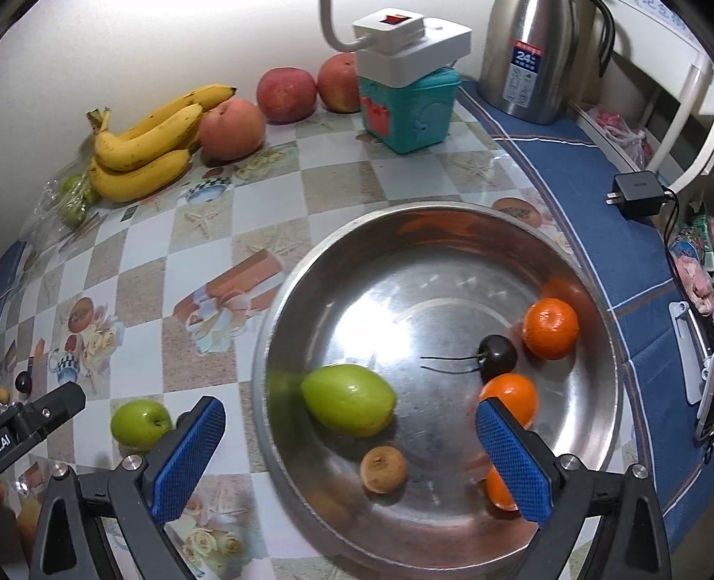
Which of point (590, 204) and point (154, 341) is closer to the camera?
point (154, 341)

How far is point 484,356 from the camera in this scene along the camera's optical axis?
0.163 meters

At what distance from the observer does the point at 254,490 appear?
14.6cm

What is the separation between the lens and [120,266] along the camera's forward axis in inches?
9.01

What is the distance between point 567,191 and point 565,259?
0.139 m

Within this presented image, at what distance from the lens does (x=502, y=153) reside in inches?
10.66

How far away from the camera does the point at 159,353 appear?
0.189 metres

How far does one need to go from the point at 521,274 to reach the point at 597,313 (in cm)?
6.5

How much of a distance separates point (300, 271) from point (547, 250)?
0.170 meters

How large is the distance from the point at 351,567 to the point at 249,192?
0.307 meters

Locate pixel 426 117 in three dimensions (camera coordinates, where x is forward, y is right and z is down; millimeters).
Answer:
(236, 64, -160)

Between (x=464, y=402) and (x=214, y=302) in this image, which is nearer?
(x=464, y=402)

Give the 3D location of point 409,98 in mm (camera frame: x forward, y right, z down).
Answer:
(209, 44, -161)

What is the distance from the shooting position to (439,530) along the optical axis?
12.4 centimetres

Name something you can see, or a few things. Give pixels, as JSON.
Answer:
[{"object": "steel bowl", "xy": [606, 417]}]

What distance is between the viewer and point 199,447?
7.8 centimetres

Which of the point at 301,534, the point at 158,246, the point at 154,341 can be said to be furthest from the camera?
the point at 158,246

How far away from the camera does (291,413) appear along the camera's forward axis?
0.154 meters
